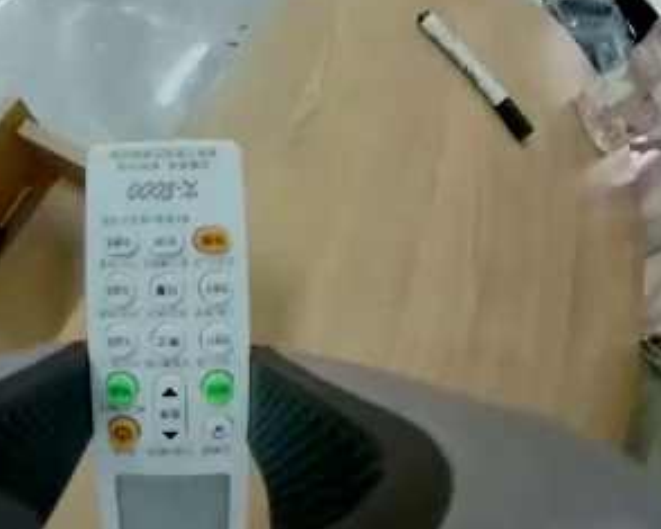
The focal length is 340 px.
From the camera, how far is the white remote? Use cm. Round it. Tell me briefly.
In this image, the depth of the white remote is roughly 9 cm.
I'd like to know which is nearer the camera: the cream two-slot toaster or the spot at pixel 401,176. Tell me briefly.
I can't spot any cream two-slot toaster.
